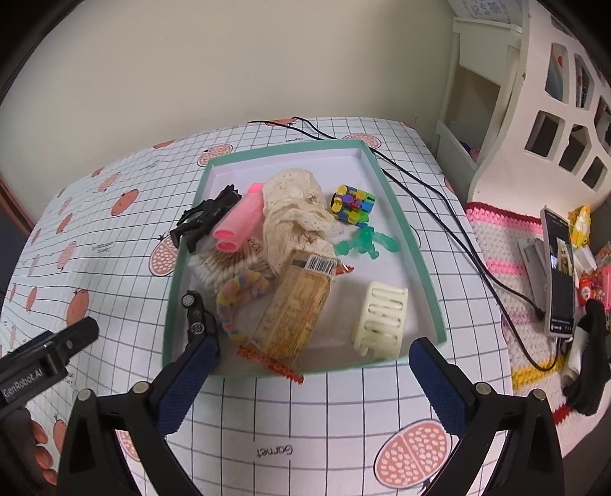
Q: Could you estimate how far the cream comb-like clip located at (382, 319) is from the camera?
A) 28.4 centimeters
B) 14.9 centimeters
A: B
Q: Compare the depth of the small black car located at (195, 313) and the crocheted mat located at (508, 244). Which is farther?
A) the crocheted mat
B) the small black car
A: A
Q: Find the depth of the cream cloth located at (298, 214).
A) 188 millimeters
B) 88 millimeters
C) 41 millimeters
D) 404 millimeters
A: A
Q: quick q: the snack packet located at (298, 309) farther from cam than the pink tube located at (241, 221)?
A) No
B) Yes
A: A
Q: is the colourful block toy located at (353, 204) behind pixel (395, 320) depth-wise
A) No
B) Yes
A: B
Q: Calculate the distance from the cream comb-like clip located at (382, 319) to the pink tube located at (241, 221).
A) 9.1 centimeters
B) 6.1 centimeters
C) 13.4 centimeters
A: C
